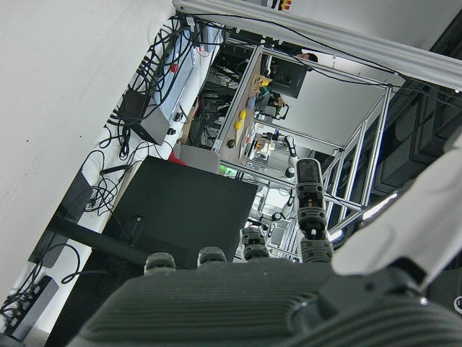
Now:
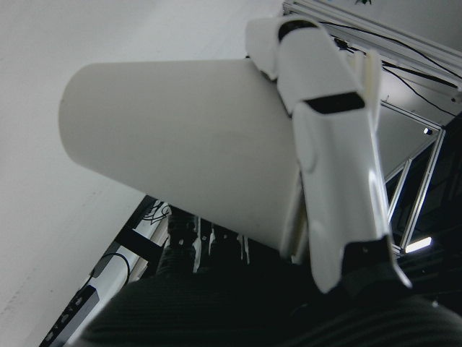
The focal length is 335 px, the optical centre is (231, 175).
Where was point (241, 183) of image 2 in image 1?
out of view
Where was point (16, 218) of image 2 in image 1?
out of view
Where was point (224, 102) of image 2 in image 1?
out of view
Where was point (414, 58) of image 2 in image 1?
[292, 37]
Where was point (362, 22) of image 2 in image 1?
[244, 11]
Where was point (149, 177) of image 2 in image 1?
out of view
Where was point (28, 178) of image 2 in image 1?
out of view
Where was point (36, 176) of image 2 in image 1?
out of view
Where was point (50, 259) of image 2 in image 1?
out of view
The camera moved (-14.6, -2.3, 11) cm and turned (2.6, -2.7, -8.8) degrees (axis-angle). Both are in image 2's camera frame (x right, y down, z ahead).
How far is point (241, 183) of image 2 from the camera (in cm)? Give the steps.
In image 1: out of view, so can't triangulate
Estimated depth ≈ 11.9 cm
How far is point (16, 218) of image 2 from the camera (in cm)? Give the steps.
In image 1: out of view, so can't triangulate
Estimated depth ≈ 30.2 cm
